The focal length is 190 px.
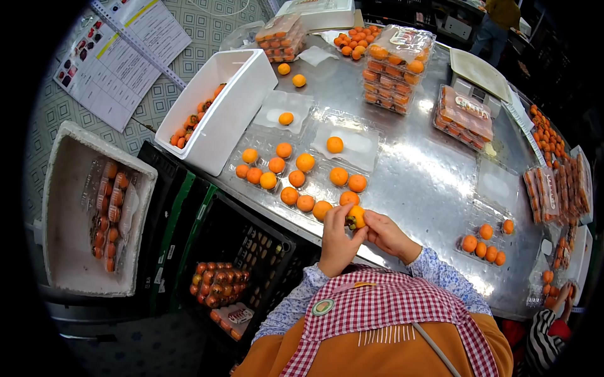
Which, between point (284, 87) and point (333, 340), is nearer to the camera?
point (333, 340)

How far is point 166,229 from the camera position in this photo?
457 mm

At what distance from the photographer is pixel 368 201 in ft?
1.74

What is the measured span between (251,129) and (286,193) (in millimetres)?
310

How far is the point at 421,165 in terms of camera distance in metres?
0.53

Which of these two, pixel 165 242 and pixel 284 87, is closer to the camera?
pixel 165 242

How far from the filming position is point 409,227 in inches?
19.43

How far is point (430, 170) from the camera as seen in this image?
52.5 cm

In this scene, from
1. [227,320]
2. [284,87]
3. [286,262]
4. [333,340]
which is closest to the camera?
[333,340]

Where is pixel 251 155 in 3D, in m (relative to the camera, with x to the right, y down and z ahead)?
(-0.206, -0.114, 0.593)

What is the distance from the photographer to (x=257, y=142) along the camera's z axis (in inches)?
25.47

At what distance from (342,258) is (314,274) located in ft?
0.21

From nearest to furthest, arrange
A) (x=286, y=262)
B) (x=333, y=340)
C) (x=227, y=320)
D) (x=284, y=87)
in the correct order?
(x=333, y=340) → (x=286, y=262) → (x=227, y=320) → (x=284, y=87)

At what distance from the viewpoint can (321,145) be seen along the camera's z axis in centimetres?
57.9

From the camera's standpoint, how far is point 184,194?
49.2 centimetres

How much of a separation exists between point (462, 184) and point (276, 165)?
60.0 cm

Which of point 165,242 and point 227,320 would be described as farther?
point 227,320

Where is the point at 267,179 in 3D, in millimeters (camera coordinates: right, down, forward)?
(-141, -32, 560)

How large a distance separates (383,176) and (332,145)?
17.4cm

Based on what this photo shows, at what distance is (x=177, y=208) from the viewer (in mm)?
480

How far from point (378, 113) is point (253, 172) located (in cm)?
46.6

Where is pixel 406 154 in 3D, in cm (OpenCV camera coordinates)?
(28.8, -11.5, 55.1)

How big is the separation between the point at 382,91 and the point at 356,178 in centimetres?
29.9
